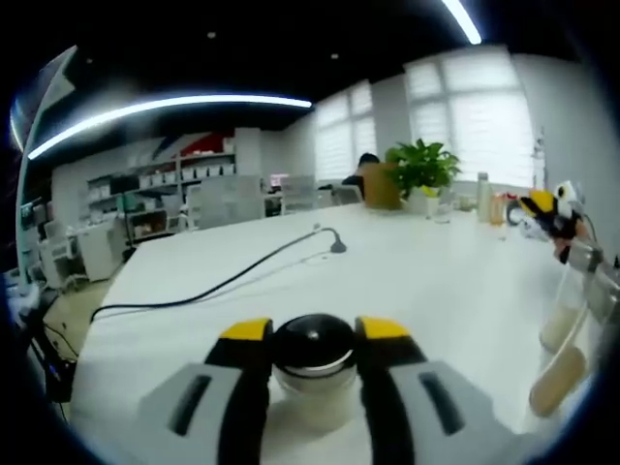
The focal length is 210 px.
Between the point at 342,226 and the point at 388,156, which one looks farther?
the point at 388,156

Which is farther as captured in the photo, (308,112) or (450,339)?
(308,112)

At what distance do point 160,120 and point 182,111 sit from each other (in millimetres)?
604

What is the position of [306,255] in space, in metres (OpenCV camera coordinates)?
(-0.017, 0.057, 0.453)

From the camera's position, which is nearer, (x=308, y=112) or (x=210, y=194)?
(x=210, y=194)

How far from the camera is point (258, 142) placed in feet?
15.843

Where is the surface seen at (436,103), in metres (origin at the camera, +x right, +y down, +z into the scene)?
(1.595, -1.655, 1.886)

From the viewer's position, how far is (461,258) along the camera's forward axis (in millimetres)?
352

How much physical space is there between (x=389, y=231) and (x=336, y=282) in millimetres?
360

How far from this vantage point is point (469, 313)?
0.189m

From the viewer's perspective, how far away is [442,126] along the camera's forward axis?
1948 mm

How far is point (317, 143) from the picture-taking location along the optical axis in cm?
418.4

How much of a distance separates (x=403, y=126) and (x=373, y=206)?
2150 mm

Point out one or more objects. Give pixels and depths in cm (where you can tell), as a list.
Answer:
- potted plant (421, 165): 79.4 cm
- black cable (213, 290)
- white table (436, 281): 28.5 cm
- seasoning bottle (312, 348)

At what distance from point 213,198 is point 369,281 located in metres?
1.295

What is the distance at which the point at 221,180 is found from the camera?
50.81 inches

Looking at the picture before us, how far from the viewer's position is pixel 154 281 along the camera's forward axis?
31.8 cm

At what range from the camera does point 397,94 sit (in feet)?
7.605
